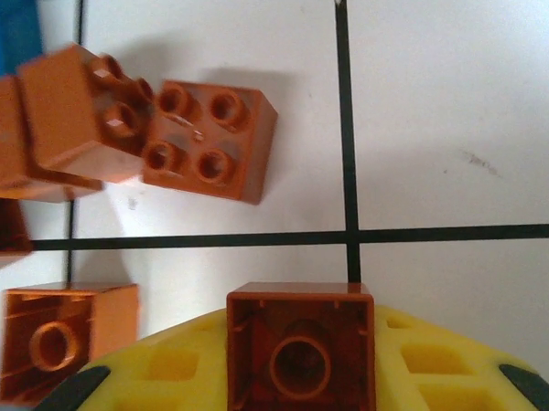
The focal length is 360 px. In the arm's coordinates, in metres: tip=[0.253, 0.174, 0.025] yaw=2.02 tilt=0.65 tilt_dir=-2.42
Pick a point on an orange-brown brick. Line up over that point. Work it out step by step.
Orange-brown brick: pixel (211, 131)
Going straight down, the gripper lands at: (299, 328)
Offset right in the picture ≈ -0.022 m
Offset up in the picture ≈ 0.054 m
Picture right, in the arm's axes = (cos(yaw), sin(yaw)) = (cos(2.02), sin(2.02)) = (-0.434, 0.901)
Picture up, in the arm's axes = (-sin(yaw), cos(yaw)) = (-0.901, -0.434)
Move = offset right × picture right + offset up × picture up = -0.022 × (-0.434, 0.901) + 0.054 × (-0.901, -0.434) = (-0.039, -0.043) m
Goal = tip + move = (0.253, 0.174) + (-0.039, -0.043) = (0.214, 0.131) m
Length of the move = √((-0.039)² + (-0.043)²) = 0.058 m
Lined up before moving (within 0.02 m)? 0.058 ≥ 0.02, so no
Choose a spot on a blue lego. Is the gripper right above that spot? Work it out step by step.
Blue lego: pixel (20, 38)
Going straight down, the gripper lands at: (299, 328)
Offset right in the picture ≈ -0.101 m
Offset up in the picture ≈ 0.099 m
Picture right, in the arm's axes = (cos(yaw), sin(yaw)) = (cos(2.02), sin(2.02)) = (-0.434, 0.901)
Picture up, in the arm's axes = (-sin(yaw), cos(yaw)) = (-0.901, -0.434)
Move = offset right × picture right + offset up × picture up = -0.101 × (-0.434, 0.901) + 0.099 × (-0.901, -0.434) = (-0.045, -0.134) m
Goal = tip + move = (0.253, 0.174) + (-0.045, -0.134) = (0.208, 0.040) m
Length of the move = √((-0.045)² + (-0.134)²) = 0.141 m
Lined up (within 0.02 m)? 0.141 ≥ 0.02, so no
